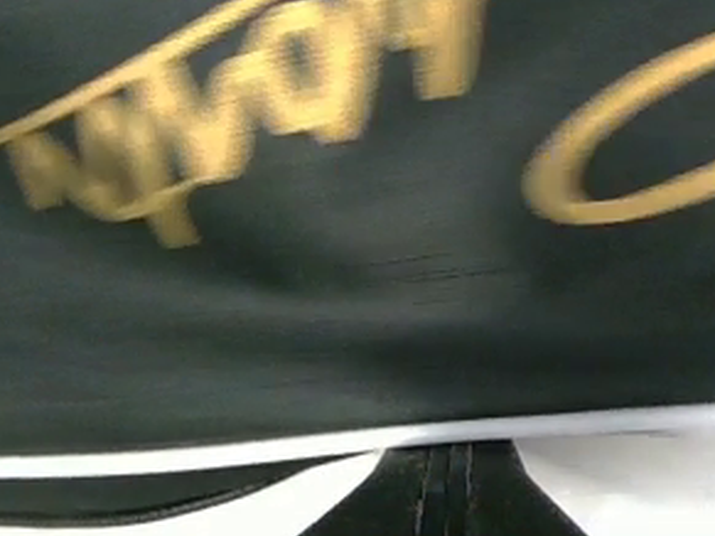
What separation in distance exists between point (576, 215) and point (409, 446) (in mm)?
36

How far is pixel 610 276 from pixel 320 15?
0.156 ft

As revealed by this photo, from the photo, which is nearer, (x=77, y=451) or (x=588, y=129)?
(x=588, y=129)

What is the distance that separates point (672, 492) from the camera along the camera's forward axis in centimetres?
15.1

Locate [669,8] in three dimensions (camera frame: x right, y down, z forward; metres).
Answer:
(0.035, -0.029, 0.104)

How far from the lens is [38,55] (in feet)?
0.424

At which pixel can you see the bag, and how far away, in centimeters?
(443, 227), 12.2 centimeters

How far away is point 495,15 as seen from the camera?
0.358 feet

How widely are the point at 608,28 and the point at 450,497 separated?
5.5 centimetres

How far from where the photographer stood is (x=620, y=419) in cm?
13.0

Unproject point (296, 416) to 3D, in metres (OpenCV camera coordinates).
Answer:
(-0.008, 0.021, 0.138)

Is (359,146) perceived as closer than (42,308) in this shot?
Yes

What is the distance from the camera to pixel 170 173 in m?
0.131

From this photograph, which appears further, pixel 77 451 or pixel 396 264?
pixel 77 451

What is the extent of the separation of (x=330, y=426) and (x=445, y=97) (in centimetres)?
4.9

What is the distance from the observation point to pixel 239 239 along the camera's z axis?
13.3cm

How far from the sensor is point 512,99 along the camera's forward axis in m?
0.113

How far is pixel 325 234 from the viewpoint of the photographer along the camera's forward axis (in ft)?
0.420
